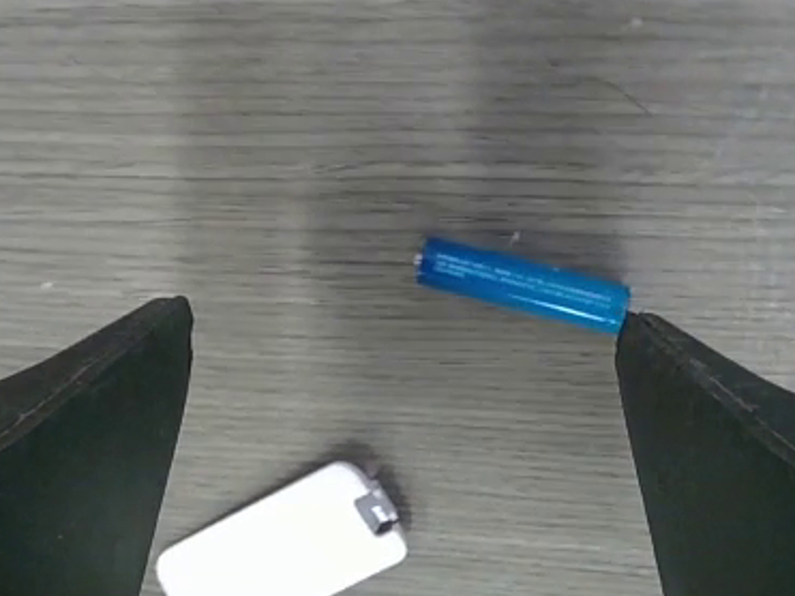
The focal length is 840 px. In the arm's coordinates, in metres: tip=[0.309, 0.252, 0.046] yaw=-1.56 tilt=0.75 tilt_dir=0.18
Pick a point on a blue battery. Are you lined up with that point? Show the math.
Blue battery: at (463, 271)
Going straight down, the gripper lands at: (425, 293)
Error right in the picture ≈ 0.009 m
Error up in the picture ≈ 0.007 m
Picture right, in the arm's axes = (cos(yaw), sin(yaw)) = (cos(-1.56), sin(-1.56)) = (0.011, -1.000)
Picture up, in the arm's axes = (-sin(yaw), cos(yaw)) = (1.000, 0.011)
Move = error right × picture right + error up × picture up = 0.009 × (0.011, -1.000) + 0.007 × (1.000, 0.011) = (0.007, -0.009) m
New position = tip + move = (0.309, 0.252) + (0.007, -0.009) = (0.316, 0.243) m
Distance to move = √(0.007² + (-0.009)²) = 0.011 m
Lined up (within 0.02 m)? 0.011 < 0.02, so yes
